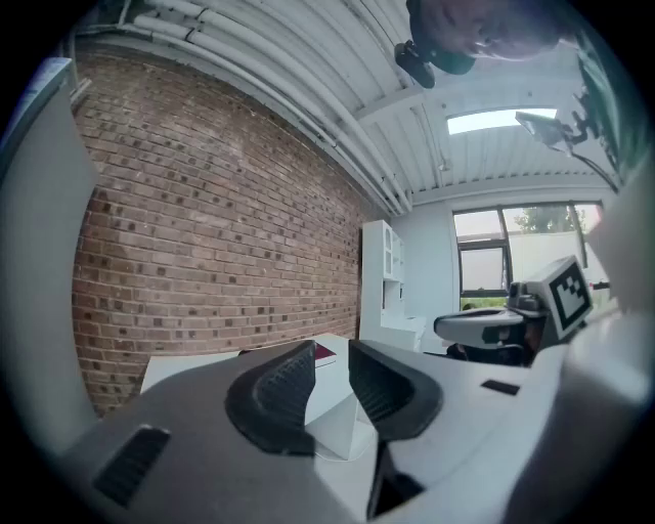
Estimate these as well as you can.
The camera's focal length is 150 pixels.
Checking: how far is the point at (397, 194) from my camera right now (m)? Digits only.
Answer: 2.25
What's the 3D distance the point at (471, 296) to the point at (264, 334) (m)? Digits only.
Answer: 2.98
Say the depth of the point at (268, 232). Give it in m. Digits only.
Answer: 0.96
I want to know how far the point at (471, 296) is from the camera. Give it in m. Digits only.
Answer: 2.00
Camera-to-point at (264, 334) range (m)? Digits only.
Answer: 0.88
